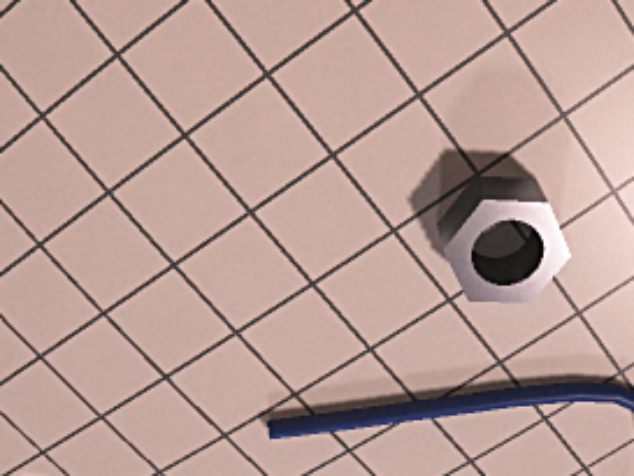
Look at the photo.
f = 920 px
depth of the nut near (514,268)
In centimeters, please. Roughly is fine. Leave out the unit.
27

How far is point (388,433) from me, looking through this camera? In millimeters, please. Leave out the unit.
305

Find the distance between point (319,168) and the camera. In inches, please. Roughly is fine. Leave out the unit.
10

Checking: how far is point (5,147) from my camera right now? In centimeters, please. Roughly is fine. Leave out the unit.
26

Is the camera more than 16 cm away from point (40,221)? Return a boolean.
True

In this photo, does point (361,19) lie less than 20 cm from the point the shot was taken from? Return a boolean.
False

